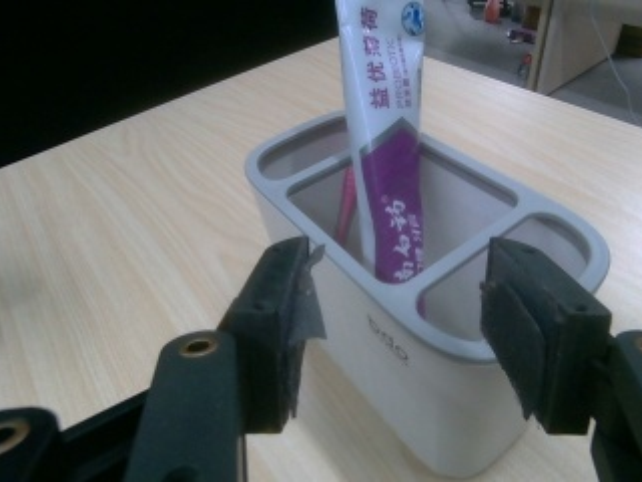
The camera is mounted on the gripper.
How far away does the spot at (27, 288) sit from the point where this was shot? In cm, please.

Close to 33.2cm.

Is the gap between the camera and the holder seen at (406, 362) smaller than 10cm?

nope

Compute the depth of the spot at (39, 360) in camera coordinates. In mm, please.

284mm, roughly.

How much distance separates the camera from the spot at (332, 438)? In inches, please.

8.7in from the camera.

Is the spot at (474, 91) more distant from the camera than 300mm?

yep

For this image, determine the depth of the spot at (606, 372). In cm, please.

The spot at (606, 372) sits about 6.5cm away.

